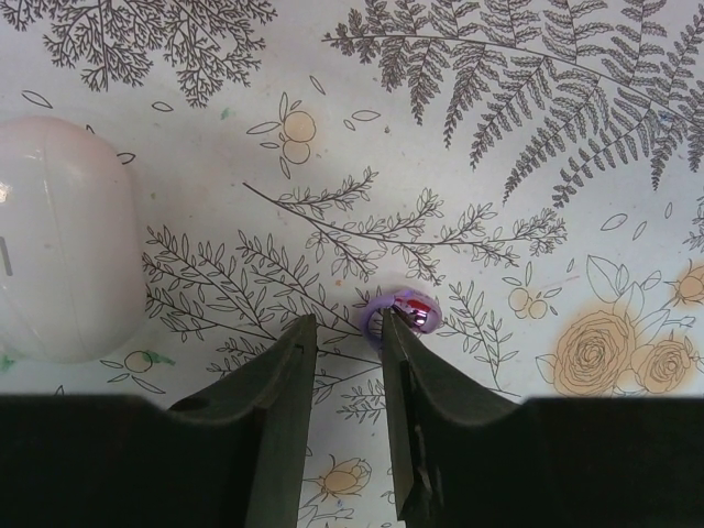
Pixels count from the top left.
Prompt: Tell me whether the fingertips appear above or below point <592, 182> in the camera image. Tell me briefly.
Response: The fingertips appear below point <592, 182> in the camera image.

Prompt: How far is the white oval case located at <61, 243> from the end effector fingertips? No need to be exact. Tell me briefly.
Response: 87 mm, roughly.

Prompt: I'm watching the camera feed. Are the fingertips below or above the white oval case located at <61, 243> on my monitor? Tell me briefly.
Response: The fingertips appear below the white oval case located at <61, 243> in the shot.

